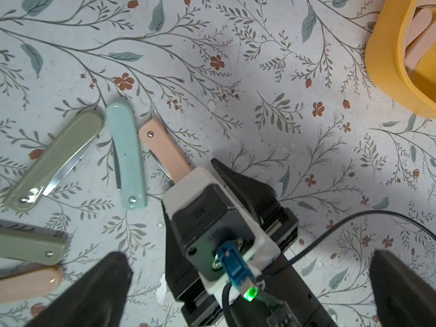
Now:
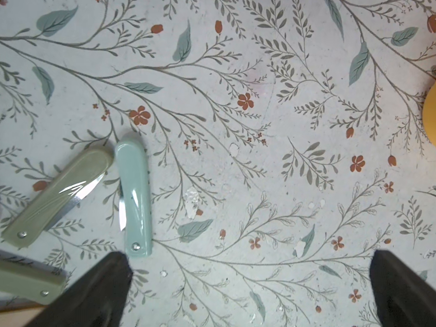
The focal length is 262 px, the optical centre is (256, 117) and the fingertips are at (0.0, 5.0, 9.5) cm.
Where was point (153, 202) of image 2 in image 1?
[144, 159]
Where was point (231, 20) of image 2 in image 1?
out of view
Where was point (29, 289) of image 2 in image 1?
[34, 251]
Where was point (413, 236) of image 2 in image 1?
[372, 167]
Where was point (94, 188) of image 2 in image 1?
[88, 152]
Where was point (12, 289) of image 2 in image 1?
[16, 254]
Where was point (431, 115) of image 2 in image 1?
[371, 62]
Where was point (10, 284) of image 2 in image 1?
[15, 249]
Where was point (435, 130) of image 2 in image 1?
[376, 74]
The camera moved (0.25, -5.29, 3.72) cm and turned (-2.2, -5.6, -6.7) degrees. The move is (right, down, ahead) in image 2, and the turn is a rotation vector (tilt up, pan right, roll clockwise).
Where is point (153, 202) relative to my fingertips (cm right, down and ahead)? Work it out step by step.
In image 1: (144, 159)
Lens distortion: small
Without the rotation = (144, 159) rotated by (2.2, 5.6, 6.7) degrees = (170, 136)
Disparity in y = 136 − 202 = -66 px
Pixels from centre = 136 − 117 = 19 px
Depth = (focal length × move down − pixels from centre × move ahead) / disparity = (262 × (-5.29) − 19 × 3.72) / (-66) = (-1385.98 − 70.68) / (-66) = -1456.66 / (-66) = 22.1 cm
Right of the camera ≈ -8.7 cm
Down from the camera ≈ 6.6 cm
From the fingertips = (right, down, depth) − fingertips = (-8.7, 6.6, 22.1) − (0.0, 5.0, 9.5) = (-8.7, 1.6, 12.6) cm
Would the fingertips close on that exact spot? no
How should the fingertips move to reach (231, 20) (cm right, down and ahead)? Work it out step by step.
In image 1: out of view, so can't triangulate
Estimated depth ≈ 22.3 cm
Right of the camera ≈ -2.1 cm
Down from the camera ≈ -7.8 cm
From the fingertips = (right, down, depth) − fingertips = (-2.1, -7.8, 22.3) − (0.0, 5.0, 9.5) = (-2.1, -12.8, 12.8) cm
Would the fingertips close on that exact spot? no
